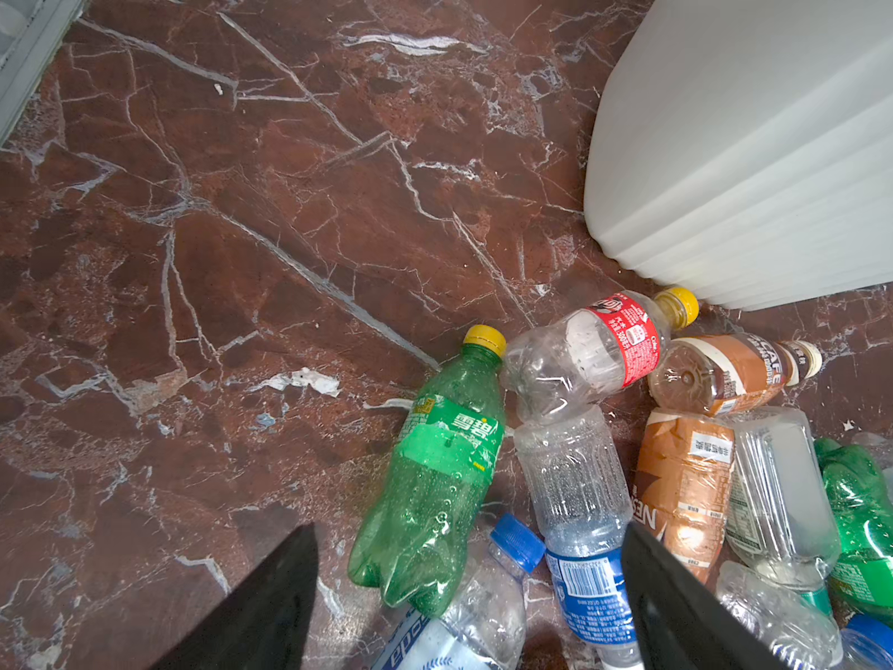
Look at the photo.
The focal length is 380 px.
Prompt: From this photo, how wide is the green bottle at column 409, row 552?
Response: Around 6cm.

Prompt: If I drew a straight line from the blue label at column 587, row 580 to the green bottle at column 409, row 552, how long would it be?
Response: Around 11cm.

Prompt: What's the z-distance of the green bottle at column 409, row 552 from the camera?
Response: Around 19cm.

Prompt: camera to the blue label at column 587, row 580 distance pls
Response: Around 22cm.

